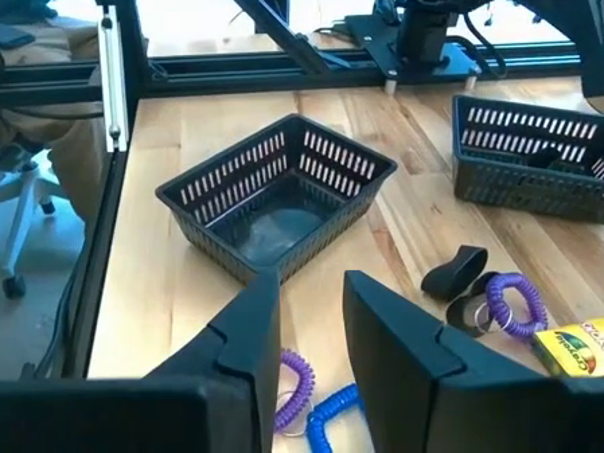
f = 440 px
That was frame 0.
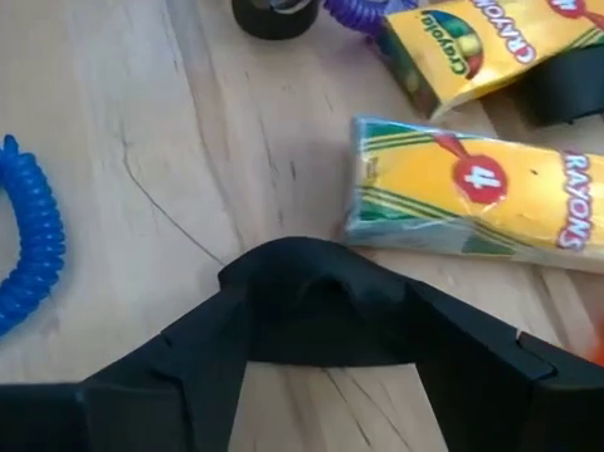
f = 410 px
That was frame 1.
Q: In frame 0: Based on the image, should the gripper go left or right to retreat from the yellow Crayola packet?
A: Left
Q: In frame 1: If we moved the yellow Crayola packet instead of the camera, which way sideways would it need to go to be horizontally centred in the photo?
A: Left
